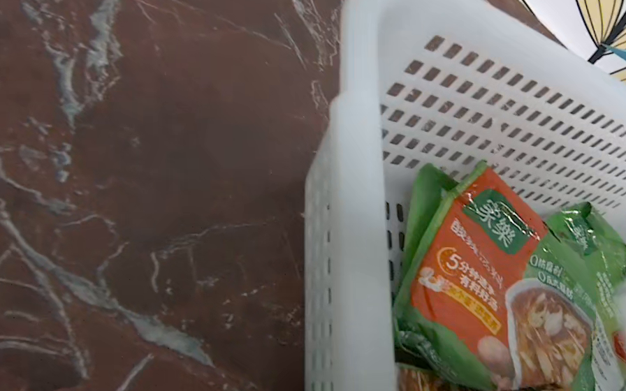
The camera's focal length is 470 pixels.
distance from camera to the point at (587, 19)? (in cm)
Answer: Roughly 45.3 cm from the viewpoint.
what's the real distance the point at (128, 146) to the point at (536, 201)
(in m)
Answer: Looks like 0.241 m.
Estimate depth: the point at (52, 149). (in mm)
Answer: Looks like 197 mm.
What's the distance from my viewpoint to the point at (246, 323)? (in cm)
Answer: 21.1 cm.
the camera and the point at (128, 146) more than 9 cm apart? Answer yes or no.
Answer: Yes.
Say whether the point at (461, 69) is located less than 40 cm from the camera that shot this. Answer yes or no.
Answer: Yes.
